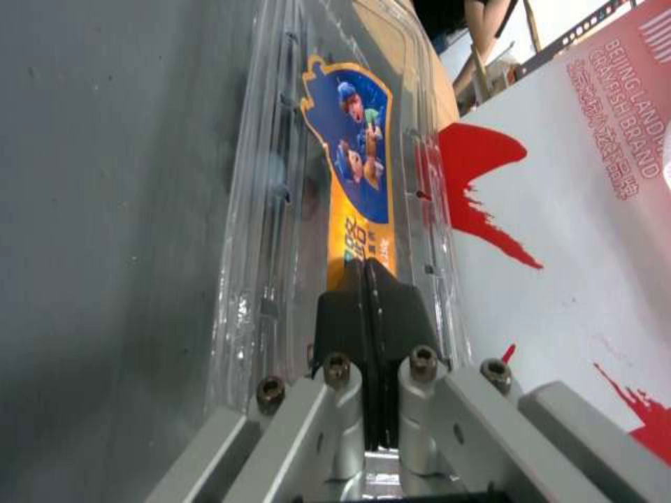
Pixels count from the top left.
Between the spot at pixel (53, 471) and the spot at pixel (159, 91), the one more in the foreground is the spot at pixel (53, 471).
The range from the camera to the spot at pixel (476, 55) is 53.4 inches.
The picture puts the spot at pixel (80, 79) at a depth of 4.1 inches.
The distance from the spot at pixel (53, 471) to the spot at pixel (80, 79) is 3.3 inches.
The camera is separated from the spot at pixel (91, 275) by 3.7 inches.
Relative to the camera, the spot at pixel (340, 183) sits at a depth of 6.4 inches.
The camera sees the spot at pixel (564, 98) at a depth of 10.4 inches.
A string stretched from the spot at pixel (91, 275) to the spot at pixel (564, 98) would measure 12.4 inches.
